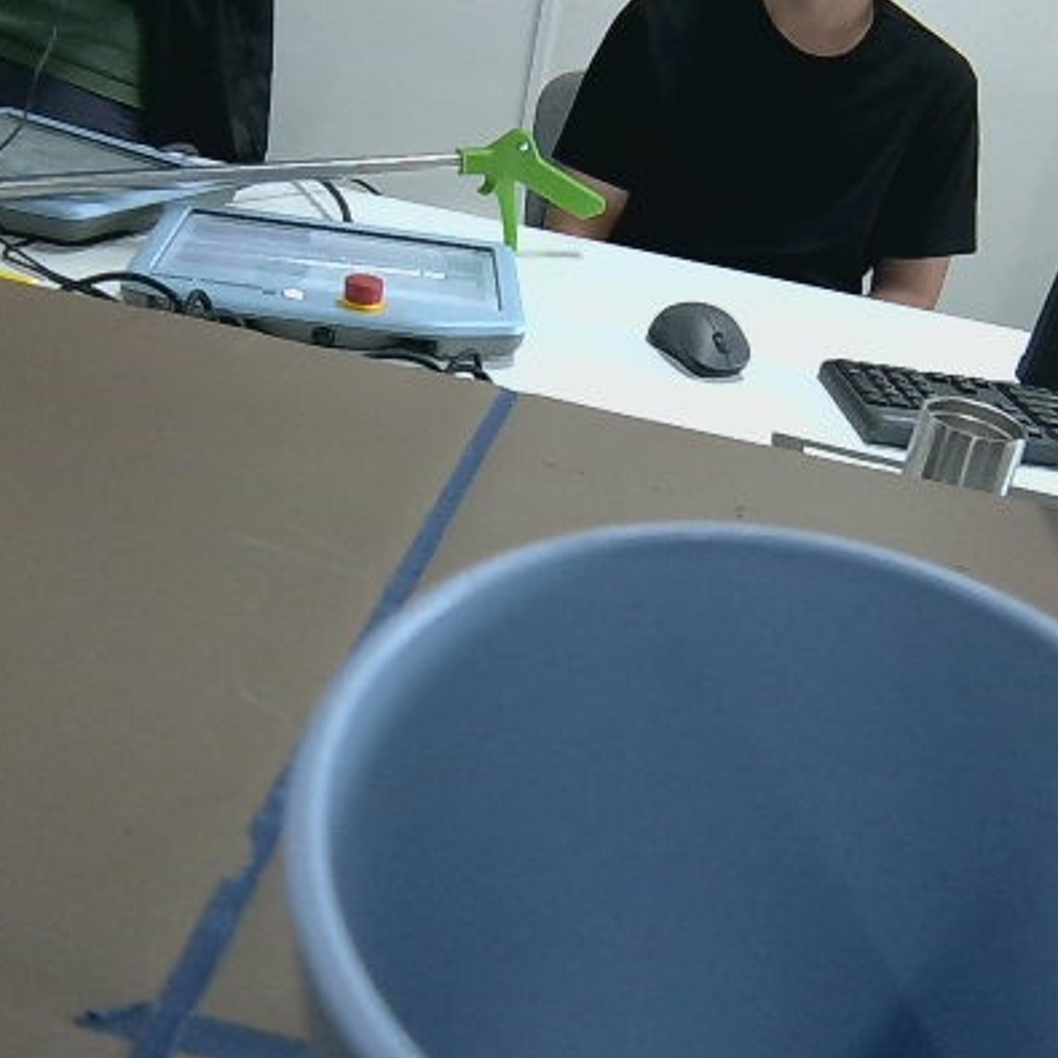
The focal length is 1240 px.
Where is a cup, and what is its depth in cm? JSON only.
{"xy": [968, 443], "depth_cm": 65.7}
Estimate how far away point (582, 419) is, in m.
0.62
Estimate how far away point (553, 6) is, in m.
2.40
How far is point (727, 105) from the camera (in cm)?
143.4
